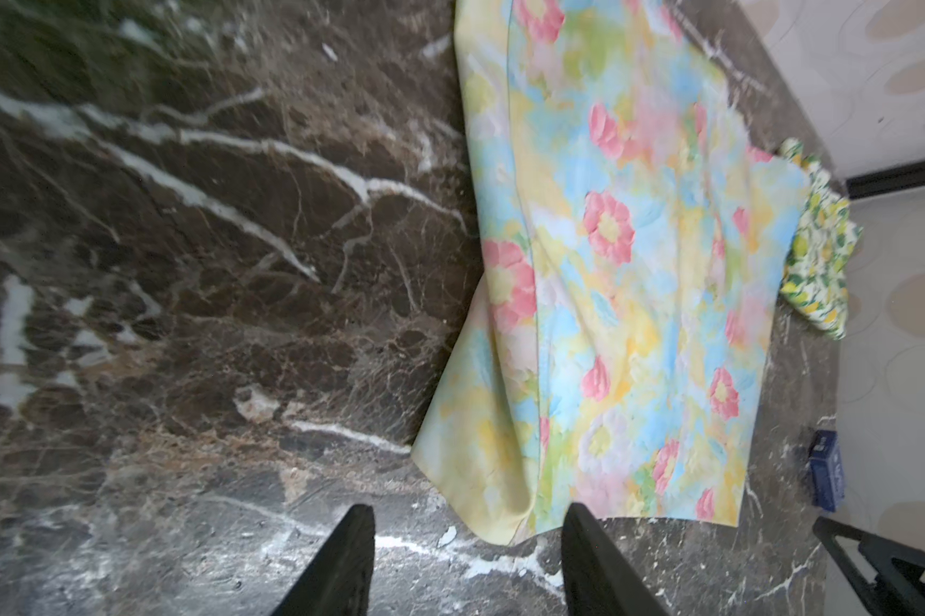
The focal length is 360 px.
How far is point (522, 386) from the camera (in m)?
0.171
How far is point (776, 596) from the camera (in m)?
0.443
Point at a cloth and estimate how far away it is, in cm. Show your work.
Pixel: (826, 239)
Opposite edges: (821, 166), (821, 328)
Apparent span = 328 - 166 = 162 px
Physical span: about 19.8 cm
Depth = focal length * physical span / apparent span = 360 * 19.8 / 162 = 44.0 cm
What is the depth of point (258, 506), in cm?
15.0
